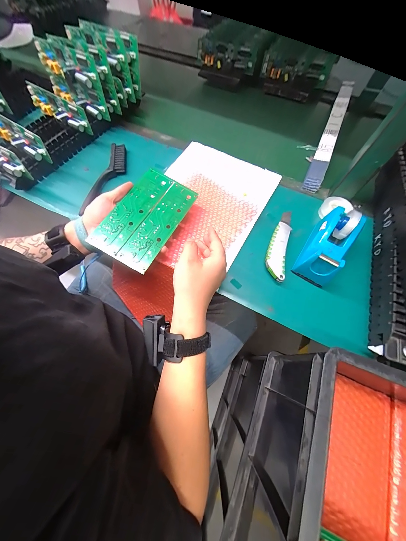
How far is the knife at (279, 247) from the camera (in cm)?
37.2
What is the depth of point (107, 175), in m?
0.44
